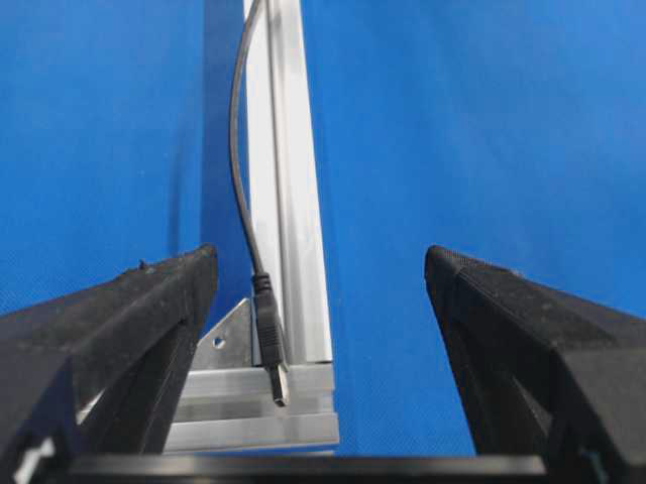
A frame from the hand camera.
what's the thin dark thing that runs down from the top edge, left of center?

a black cable

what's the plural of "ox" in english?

oxen

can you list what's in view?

there's a black cable with a metal tip, a silver metal frame, a blue fabric surface and two dark gripper fingers.

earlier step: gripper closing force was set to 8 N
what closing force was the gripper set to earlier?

8 N

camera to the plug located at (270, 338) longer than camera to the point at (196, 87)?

no

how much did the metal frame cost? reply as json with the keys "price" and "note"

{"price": null, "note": "can't tell the price from a photo"}

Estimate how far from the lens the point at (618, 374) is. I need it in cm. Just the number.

7.7

